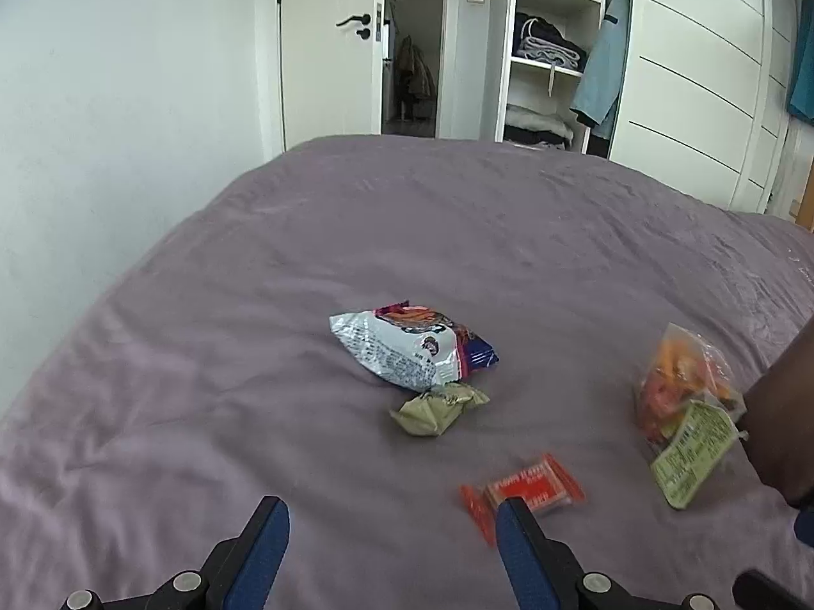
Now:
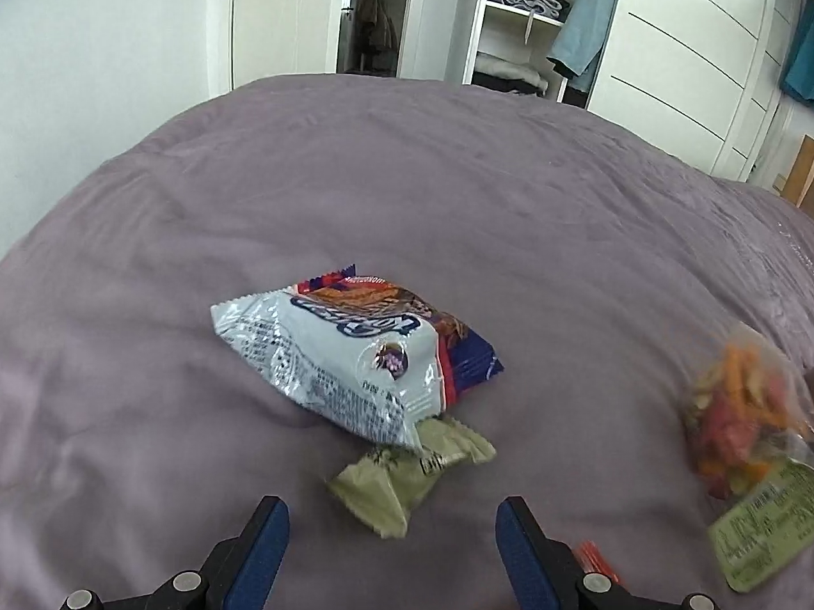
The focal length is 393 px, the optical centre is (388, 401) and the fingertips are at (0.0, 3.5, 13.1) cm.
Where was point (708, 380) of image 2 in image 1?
[650, 365]
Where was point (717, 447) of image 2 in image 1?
[651, 406]
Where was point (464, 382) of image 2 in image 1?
[474, 365]
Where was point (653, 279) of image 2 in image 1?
[624, 306]
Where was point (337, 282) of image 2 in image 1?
[398, 309]
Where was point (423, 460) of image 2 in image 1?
[447, 398]
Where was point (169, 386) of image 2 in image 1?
[294, 364]
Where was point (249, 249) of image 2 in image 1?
[338, 288]
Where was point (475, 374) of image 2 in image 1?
[481, 361]
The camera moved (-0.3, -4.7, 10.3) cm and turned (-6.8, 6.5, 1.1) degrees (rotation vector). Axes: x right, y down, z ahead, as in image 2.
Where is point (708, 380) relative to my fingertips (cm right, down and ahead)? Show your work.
In image 1: (650, 365)
Lens distortion: too large to triangulate
Depth ≈ 16.0 cm
Right of the camera ≈ 17.3 cm
Down from the camera ≈ -1.2 cm
Offset = (right, down, depth) - fingertips = (17.3, -1.2, 16.0) - (0.0, 3.5, 13.1) = (17.3, -4.7, 2.9) cm
Would closing now pinch that exact spot? no
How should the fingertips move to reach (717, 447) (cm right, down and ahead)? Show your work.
In image 1: (651, 406)
Lens distortion: too large to triangulate
Depth ≈ 14.0 cm
Right of the camera ≈ 16.0 cm
Down from the camera ≈ 2.2 cm
Offset = (right, down, depth) - fingertips = (16.0, 2.2, 14.0) - (0.0, 3.5, 13.1) = (16.0, -1.3, 0.9) cm
Would closing now pinch that exact spot? no
